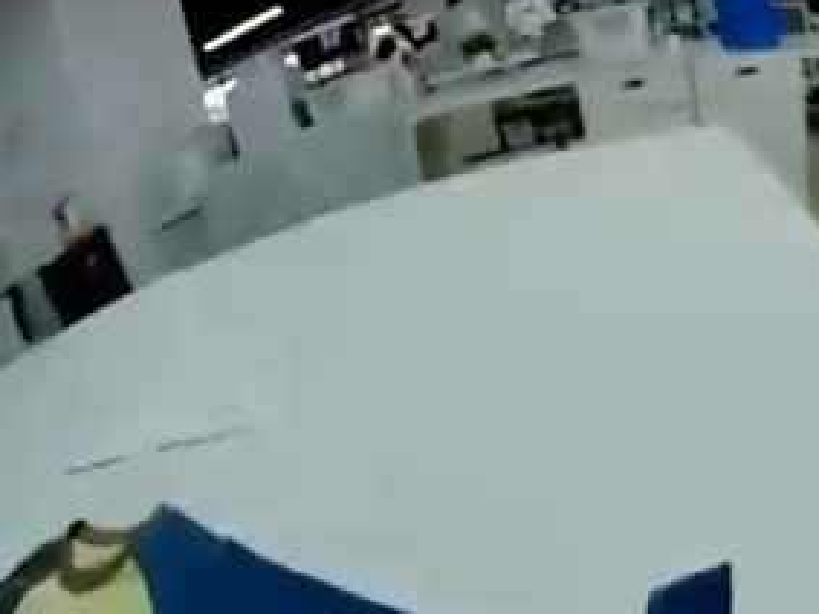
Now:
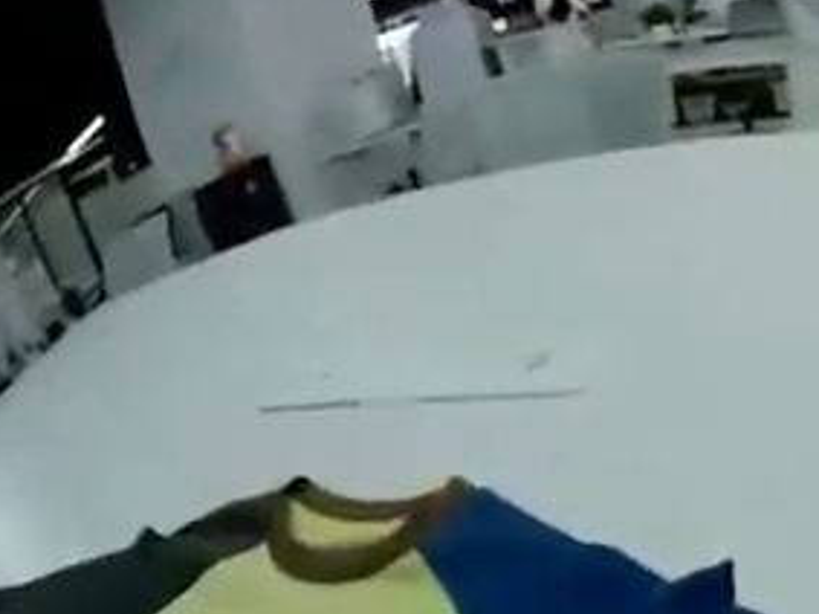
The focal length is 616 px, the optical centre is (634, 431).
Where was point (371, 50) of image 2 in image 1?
[198, 109]
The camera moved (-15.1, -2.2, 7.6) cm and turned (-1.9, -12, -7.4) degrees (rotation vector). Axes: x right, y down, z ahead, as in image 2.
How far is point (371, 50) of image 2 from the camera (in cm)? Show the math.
Match in image 1: (198, 109)
Lens distortion: too large to triangulate
Depth ≈ 272.3 cm
